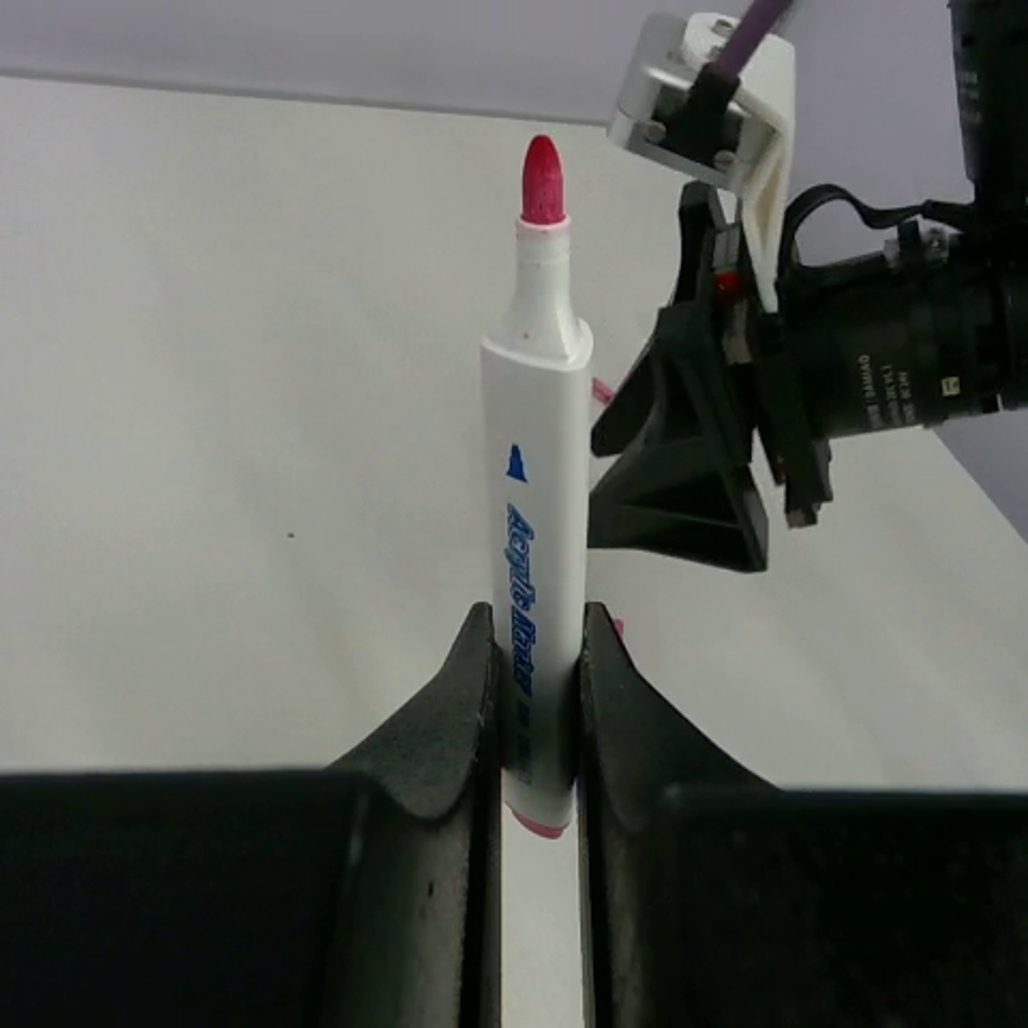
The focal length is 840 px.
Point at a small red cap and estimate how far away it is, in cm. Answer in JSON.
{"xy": [545, 191], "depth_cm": 7.9}
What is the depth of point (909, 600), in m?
0.57
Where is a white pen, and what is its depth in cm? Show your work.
Location: (534, 358)
Endpoints: (489, 484), (588, 487)
Apparent span = √((588 − 489)² + (487 − 484)²) = 99 px
True span ≈ 1.1 cm
Depth = focal length × true span ÷ apparent span = 840 × 1.1 ÷ 99 = 9.3 cm
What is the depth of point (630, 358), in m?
0.60
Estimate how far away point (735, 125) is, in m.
0.21
